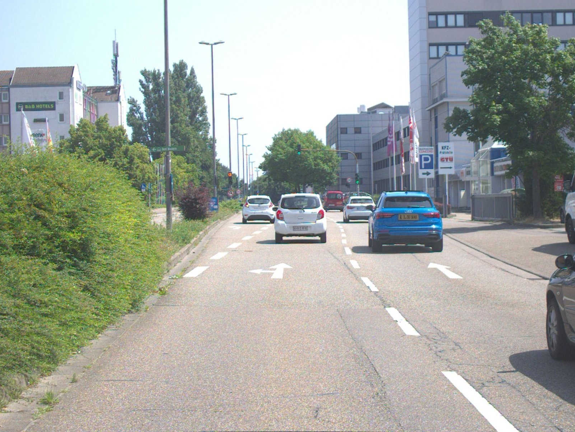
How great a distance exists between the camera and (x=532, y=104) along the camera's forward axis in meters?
46.2

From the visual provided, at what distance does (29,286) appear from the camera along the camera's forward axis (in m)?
9.96

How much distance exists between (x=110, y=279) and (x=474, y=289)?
860 cm

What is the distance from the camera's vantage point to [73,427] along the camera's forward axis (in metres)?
8.04

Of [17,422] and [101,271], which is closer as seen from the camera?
[17,422]

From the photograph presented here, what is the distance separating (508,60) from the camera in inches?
1821

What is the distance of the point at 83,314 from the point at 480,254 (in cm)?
2017

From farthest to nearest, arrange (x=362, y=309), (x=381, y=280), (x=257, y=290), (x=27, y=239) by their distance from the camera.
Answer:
(x=381, y=280) > (x=257, y=290) > (x=362, y=309) > (x=27, y=239)

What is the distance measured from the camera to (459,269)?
79.3 feet

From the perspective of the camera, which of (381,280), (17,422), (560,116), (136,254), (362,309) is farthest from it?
(560,116)

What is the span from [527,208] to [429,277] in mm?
30678

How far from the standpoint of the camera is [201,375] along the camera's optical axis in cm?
1043

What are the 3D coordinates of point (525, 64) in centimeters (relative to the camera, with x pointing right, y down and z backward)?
(895, -564, -4632)

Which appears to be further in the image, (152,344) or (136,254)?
(136,254)

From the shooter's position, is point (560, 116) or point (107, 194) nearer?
point (107, 194)

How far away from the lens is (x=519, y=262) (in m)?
26.6

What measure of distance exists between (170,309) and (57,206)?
403 cm

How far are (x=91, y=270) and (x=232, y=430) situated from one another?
471 cm

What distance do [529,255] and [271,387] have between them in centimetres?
1936

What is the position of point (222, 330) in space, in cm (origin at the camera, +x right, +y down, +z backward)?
(-72, 127, -1380)

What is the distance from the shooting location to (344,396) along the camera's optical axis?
9300 mm

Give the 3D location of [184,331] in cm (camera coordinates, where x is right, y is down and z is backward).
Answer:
(-114, 126, -1356)

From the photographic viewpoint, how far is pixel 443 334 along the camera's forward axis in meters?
13.5
